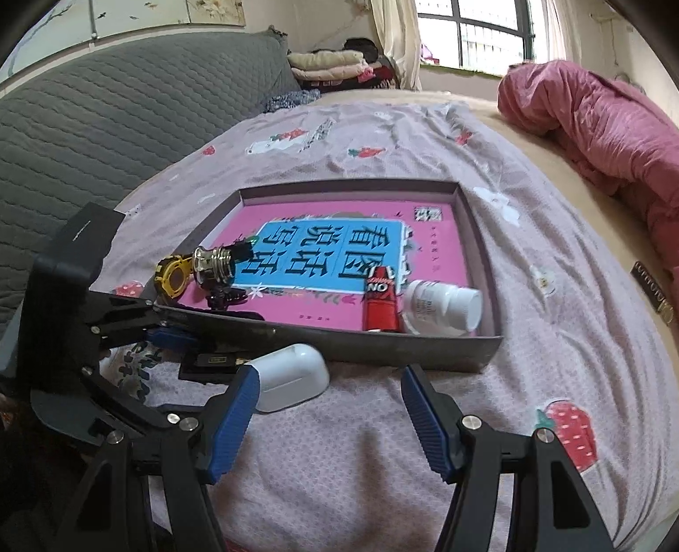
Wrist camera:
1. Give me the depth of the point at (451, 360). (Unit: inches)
6.0in.
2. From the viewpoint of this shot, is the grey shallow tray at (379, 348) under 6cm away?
No.
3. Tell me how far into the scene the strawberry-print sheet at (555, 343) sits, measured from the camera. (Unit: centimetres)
16.2cm.
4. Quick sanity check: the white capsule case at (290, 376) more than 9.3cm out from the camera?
Yes.
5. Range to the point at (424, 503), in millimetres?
104mm.
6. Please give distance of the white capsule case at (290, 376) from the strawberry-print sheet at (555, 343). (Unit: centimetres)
20.6cm.
